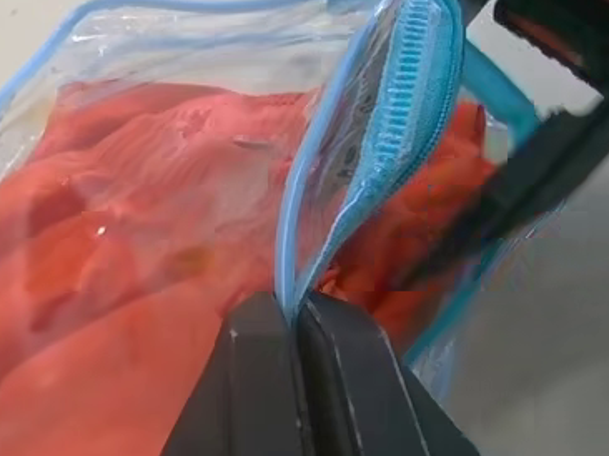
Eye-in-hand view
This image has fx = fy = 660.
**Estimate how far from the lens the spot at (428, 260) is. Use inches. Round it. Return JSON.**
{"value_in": 6}

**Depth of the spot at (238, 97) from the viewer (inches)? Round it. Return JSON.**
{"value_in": 7}

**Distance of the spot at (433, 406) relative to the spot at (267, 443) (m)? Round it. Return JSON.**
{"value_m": 0.02}

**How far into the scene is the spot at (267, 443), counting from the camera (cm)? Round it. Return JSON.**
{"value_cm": 6}

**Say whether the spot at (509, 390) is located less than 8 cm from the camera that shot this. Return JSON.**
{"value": false}

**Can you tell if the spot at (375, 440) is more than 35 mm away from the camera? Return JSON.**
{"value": true}

